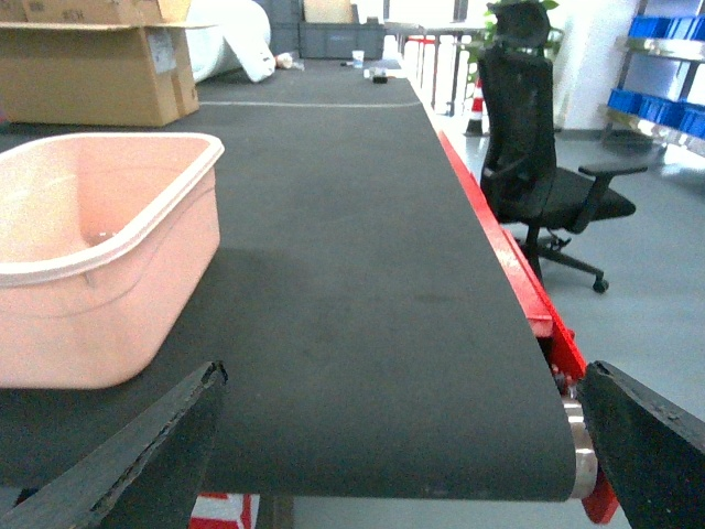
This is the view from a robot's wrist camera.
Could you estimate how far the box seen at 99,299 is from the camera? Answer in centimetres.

32.1 cm

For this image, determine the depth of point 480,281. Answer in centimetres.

54.2 cm

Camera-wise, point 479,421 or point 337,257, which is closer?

point 479,421

